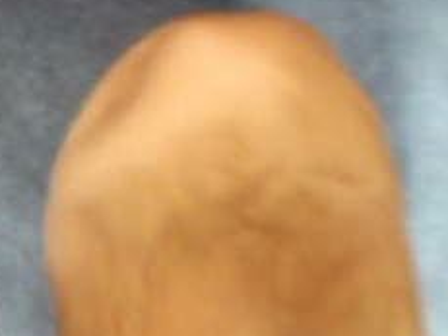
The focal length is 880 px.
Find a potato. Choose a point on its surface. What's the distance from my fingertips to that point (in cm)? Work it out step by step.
Where the fingertips would meet: at (248, 290), depth ≈ 13.3 cm
Potato: at (235, 296), depth ≈ 11.9 cm
Ahead = object depth − fingertip depth = 11.9 − 13.3 = -1.4 cm
Right of the fingertips ≈ -0.2 cm
Down from the fingertips ≈ -0.2 cm
Straight-line distance = √(ahead² + right² + down²) = √((-1.4)² + (-0.2)² + (-0.2)²) = 1.4 cm
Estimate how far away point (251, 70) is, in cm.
12.6
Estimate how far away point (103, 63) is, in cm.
17.3
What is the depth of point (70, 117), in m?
0.17
